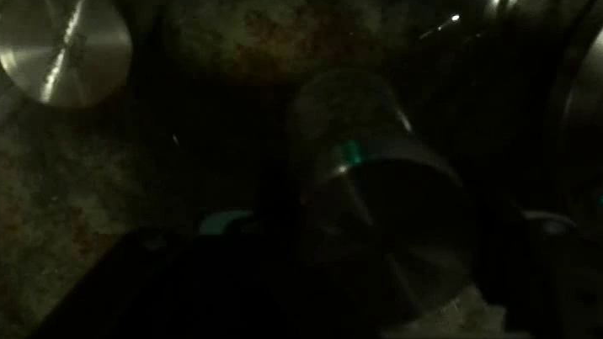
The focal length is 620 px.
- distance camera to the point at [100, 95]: 0.20 metres
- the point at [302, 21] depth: 0.28 metres
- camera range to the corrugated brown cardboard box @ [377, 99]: Corrugated brown cardboard box not found
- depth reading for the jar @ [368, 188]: 0.14 metres
